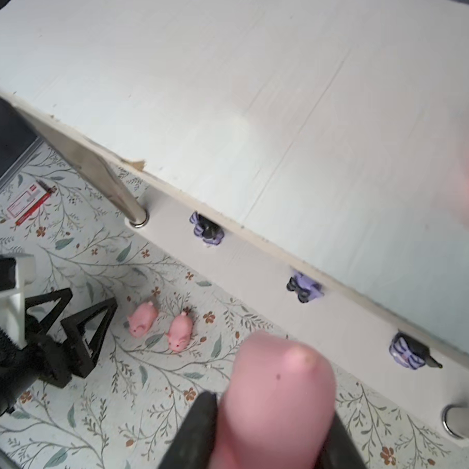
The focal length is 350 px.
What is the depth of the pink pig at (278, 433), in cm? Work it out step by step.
Actual size ≈ 2.4 cm
Opposite edges: (216, 428), (325, 437)
Size in the image = √((325 − 216)² + (437 − 428)²) = 109 px
Depth = focal length × actual size ÷ size in the image = 350 × 2.4 ÷ 109 = 7.7 cm
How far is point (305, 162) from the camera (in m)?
0.19
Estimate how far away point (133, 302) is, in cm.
52.7
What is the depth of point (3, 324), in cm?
35.1
